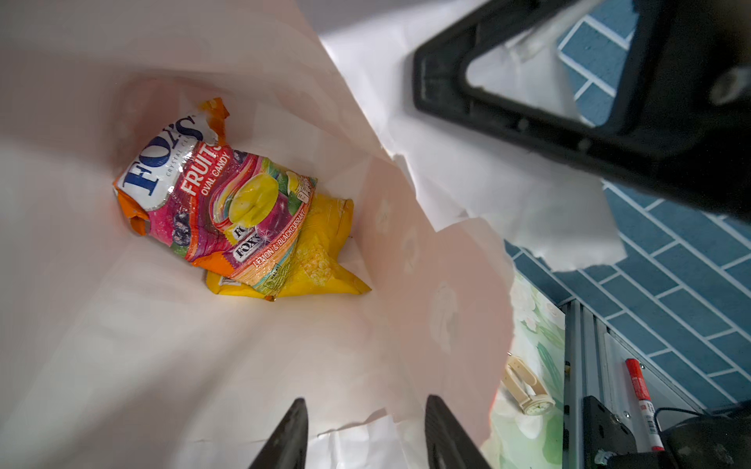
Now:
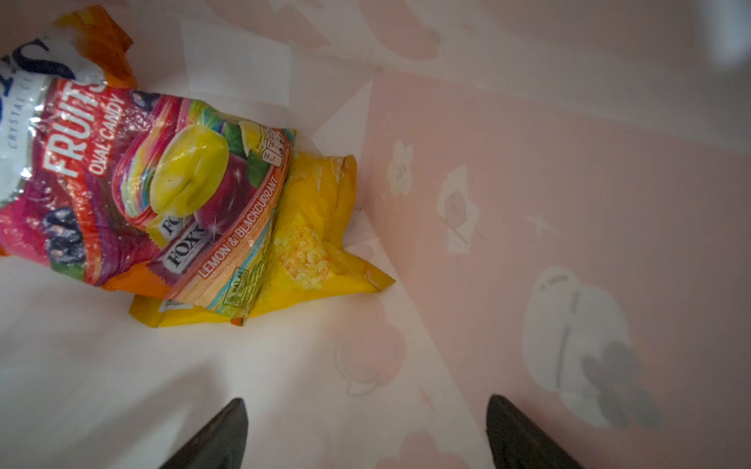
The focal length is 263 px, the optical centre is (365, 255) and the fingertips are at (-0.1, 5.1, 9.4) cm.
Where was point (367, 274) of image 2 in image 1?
[354, 282]
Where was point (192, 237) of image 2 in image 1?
[252, 241]
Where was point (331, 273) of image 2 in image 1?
[332, 276]
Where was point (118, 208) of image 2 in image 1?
[210, 216]
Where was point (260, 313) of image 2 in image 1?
[284, 296]
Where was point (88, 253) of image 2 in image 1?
[191, 240]
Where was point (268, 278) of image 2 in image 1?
[292, 274]
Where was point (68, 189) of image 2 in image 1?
[189, 202]
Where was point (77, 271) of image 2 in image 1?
[183, 251]
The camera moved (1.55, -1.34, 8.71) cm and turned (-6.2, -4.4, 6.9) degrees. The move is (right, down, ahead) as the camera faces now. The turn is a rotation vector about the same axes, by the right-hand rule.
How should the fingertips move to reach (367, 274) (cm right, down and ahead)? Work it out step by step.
Match in image 1: (354, 282)
Lens distortion: small, but non-square pixels can throw off triangulation
Depth ≈ 18.2 cm
Right of the camera = (x − centre x) × depth / focal length = (367 − 365) × 18.2 / 263 = 0.1 cm
Down from the camera = (y − centre y) × depth / focal length = (274 − 255) × 18.2 / 263 = 1.3 cm
Offset = (right, down, depth) − fingertips = (0.1, 1.3, 18.2) − (-0.1, 5.1, 9.4) = (0.2, -3.8, 8.8) cm
Between the fingers? no
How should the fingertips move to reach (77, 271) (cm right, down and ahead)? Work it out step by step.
Match in image 1: (183, 251)
Lens distortion: small
Corrected for the turn = (183, 251) rotated by (6.2, 4.4, -6.9) degrees = (210, 243)
Shift in x = 210 − 77 = 133 px
Pixels from centre = 210 − 365 = -155 px
Depth = (focal length × move right − pixels from centre × move ahead) / shift = (263 × 1.55 − (-155) × 8.71) / 133 = (407.65 − (-1350.05)) / 133 = 1757.7 / 133 = 13.2 cm
Right of the camera ≈ -14.5 cm
Down from the camera ≈ 0.6 cm
Offset = (right, down, depth) − fingertips = (-14.5, 0.6, 13.2) − (-0.1, 5.1, 9.4) = (-14.4, -4.5, 3.8) cm
Between the fingers? no
